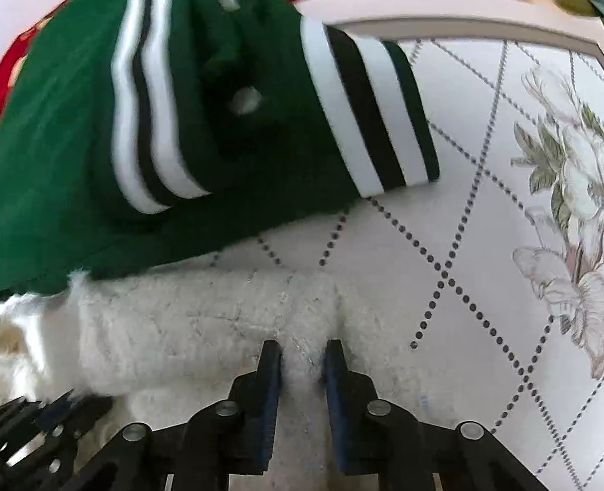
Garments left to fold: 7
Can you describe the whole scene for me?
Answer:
A dark green garment with white and black stripes lies at the upper left, with a fuzzy light grey cloth below it. Two black gripper fingers reach in from the bottom and appear to be pinching a fold of the grey cloth. Underneath is a white surface with dotted crisscross lines and a floral design on the right.
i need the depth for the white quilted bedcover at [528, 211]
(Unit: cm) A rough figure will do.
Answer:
About 14 cm.
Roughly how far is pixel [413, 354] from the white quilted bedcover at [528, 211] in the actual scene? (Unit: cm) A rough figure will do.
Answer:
About 11 cm.
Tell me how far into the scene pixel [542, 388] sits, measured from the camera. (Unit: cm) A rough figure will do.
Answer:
About 11 cm.
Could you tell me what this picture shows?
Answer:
A black two-fingered gripper is at a fuzzy light grey cloth, next to a green garment with white and black stripes, on a white patterned surface.
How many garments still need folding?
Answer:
7 garments
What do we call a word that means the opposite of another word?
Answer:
It's called an antonym.
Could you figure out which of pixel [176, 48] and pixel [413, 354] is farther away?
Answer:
Pixel [413, 354].
